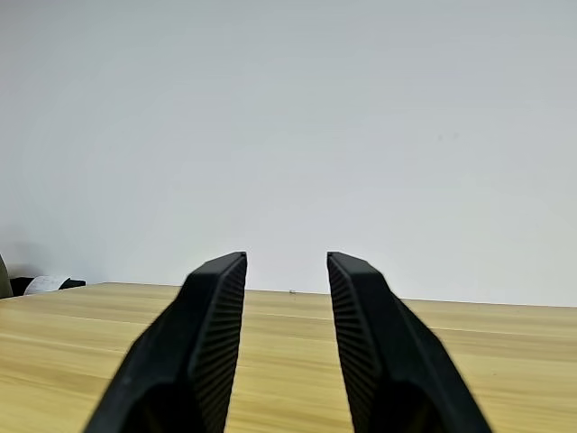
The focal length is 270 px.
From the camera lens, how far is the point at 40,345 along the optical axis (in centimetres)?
41.8

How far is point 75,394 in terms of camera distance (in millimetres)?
292

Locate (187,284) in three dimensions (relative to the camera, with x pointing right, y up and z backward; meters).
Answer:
(-0.026, -0.013, -0.070)

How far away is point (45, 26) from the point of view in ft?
2.724

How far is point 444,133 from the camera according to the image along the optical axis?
610 mm

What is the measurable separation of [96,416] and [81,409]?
31.5 centimetres

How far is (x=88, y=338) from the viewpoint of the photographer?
44.6 centimetres

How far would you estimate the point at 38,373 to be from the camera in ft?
1.093

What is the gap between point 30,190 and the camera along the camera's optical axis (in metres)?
0.900

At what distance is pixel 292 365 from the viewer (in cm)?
35.0

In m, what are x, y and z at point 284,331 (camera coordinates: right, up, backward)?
(-0.007, -0.164, -0.459)

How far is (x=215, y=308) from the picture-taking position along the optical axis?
0.065m

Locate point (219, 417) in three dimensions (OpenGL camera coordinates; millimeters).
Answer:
(-17, -46, -69)
